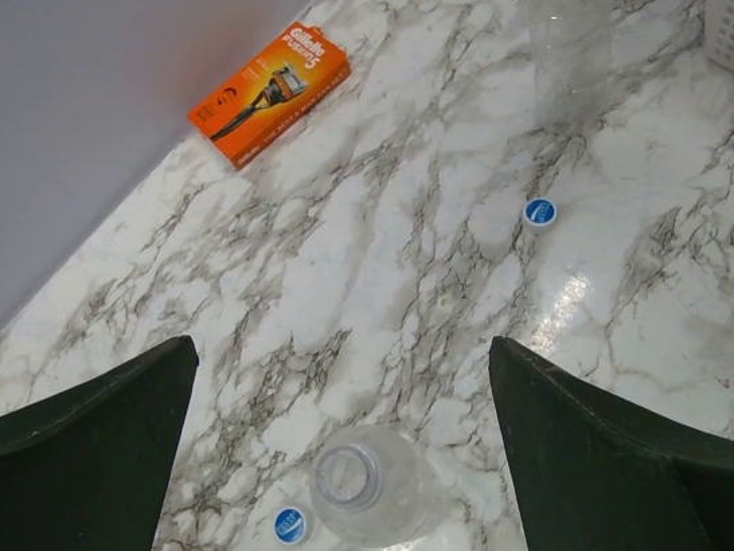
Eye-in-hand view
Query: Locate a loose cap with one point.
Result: (x=289, y=524)
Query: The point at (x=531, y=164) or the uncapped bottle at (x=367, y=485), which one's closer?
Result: the uncapped bottle at (x=367, y=485)
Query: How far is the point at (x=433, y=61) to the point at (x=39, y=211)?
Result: around 45.6 centimetres
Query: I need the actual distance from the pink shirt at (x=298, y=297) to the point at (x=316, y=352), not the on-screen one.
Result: The camera can't see the pink shirt from here.
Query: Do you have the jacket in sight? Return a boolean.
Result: false
